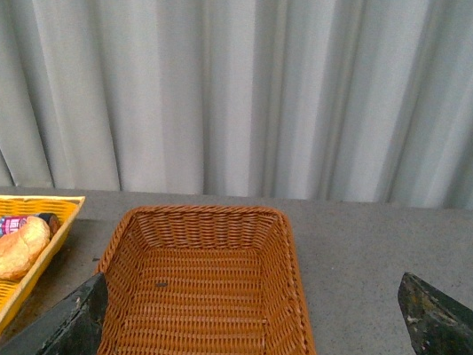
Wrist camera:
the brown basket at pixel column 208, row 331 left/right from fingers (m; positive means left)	0.019
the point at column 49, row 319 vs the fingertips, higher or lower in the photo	lower
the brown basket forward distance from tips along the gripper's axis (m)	0.201
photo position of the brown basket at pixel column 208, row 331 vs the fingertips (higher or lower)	lower
